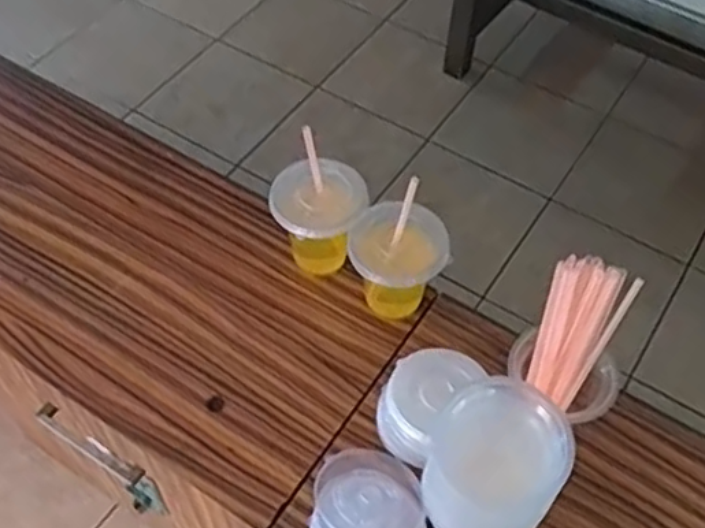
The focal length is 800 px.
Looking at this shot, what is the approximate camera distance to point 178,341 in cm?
78.2

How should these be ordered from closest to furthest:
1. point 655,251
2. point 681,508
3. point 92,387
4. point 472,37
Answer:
point 681,508 < point 92,387 < point 655,251 < point 472,37

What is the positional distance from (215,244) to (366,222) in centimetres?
19.0

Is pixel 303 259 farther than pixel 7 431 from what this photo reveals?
No

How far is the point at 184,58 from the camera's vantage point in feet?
5.78

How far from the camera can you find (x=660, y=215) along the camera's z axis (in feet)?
4.97

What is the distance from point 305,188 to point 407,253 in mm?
115

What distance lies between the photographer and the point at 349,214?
0.74 meters

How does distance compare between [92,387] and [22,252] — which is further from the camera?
[22,252]

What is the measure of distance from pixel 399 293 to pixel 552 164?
111.9 centimetres

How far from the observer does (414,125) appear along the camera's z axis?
5.638 ft

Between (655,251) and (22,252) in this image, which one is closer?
(22,252)

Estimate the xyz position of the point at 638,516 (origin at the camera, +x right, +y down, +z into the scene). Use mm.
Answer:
(242, 214, 675)

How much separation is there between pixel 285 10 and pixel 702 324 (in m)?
1.19

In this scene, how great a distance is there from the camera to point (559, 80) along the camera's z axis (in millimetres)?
1854

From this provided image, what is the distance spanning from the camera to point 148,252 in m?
0.84

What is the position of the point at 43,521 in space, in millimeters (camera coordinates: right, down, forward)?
(-480, 400, 1235)

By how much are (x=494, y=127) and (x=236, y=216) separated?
41.91 inches

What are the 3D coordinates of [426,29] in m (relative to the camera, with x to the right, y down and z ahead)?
(0.177, -0.563, 1.911)

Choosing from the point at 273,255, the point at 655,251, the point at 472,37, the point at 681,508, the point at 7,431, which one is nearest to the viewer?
the point at 681,508

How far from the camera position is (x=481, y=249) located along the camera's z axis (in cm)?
154.8

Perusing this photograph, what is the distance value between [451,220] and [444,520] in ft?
3.64

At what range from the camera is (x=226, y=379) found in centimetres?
75.7
